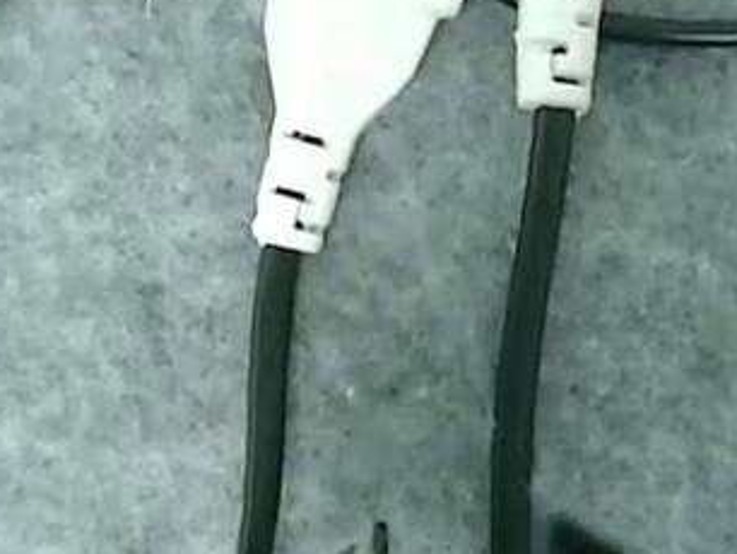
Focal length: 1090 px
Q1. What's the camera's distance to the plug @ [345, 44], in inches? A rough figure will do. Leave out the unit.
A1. 5

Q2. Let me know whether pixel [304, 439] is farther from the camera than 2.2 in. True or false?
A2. True.

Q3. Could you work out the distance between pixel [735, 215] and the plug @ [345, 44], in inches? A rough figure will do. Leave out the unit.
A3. 2

